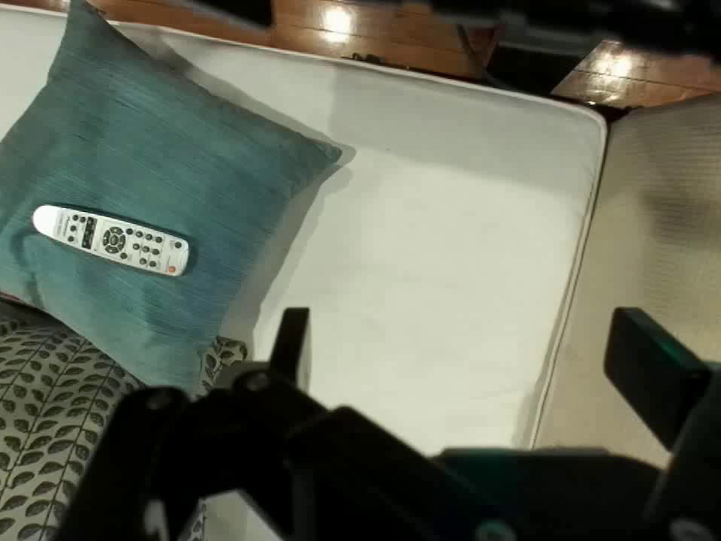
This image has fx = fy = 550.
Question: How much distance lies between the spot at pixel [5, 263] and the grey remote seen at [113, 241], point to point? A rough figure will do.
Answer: 11 cm

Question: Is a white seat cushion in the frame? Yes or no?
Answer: Yes

